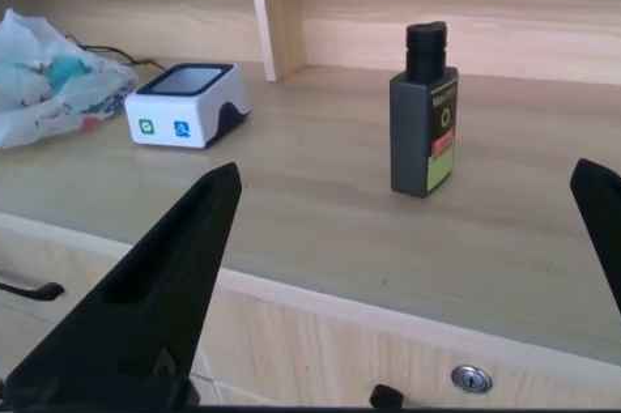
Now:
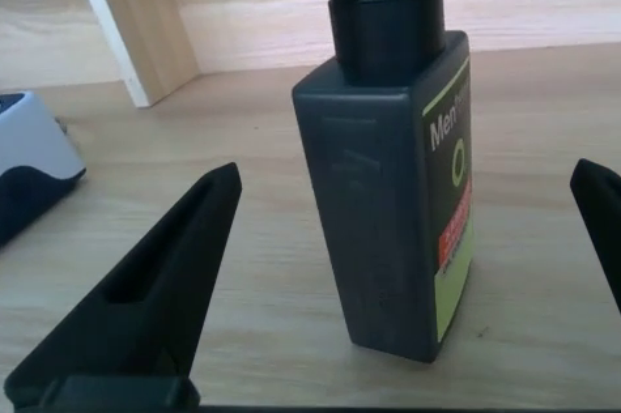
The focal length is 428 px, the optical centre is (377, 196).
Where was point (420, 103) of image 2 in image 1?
[430, 90]
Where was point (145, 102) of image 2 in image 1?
[273, 78]
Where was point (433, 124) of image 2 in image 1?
[434, 98]
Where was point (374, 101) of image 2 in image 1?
[416, 87]
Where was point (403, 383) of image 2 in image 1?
[410, 203]
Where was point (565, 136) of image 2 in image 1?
[526, 131]
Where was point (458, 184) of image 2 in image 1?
[444, 126]
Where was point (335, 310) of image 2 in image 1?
[386, 181]
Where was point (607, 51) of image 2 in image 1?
[582, 88]
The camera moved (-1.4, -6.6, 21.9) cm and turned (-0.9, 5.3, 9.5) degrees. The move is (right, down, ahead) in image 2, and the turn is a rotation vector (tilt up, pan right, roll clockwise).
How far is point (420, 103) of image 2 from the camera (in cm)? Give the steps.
Same point in image 1: (430, 90)
Lens distortion: small
With the camera's turn undone = (430, 90) rotated by (0.9, -5.3, -9.5) degrees = (372, 79)
Shift in x = 372 − 420 = -48 px
Pixels from centre = 372 − 377 = -5 px
Depth = (focal length × move right − pixels from centre × move ahead) ÷ shift = (428 × (-1.4) − (-5) × 21.9) ÷ (-48) = (-599.2 − (-109.5)) ÷ (-48) = -489.7 ÷ (-48) = 10.2 cm
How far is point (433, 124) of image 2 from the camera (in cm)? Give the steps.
Same point in image 1: (434, 98)
Lens distortion: small
With the camera's turn undone = (434, 98) rotated by (0.9, -5.3, -9.5) degrees = (377, 87)
Shift in x = 377 − 433 = -56 px
Pixels from centre = 377 − 377 = 0 px
Depth = (focal length × move right − pixels from centre × move ahead) ÷ shift = (428 × (-1.4) − 0 × 21.9) ÷ (-56) = (-599.2 − 0) ÷ (-56) = -599.2 ÷ (-56) = 10.7 cm
